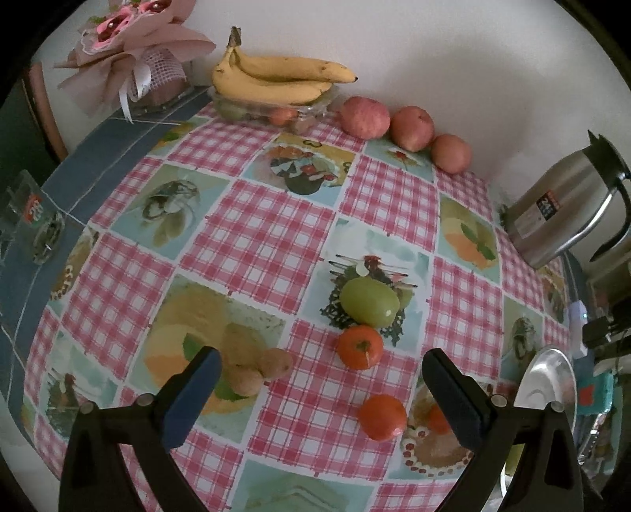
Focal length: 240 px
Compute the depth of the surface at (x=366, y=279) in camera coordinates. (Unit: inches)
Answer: 7.8 in
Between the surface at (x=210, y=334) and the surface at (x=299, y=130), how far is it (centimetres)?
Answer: 29.3 cm
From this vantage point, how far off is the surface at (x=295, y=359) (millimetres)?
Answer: 192 mm
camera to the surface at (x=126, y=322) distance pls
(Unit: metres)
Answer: 0.171 m
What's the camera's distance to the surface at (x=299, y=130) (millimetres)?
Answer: 304 mm
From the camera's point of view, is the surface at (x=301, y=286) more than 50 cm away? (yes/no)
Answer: no
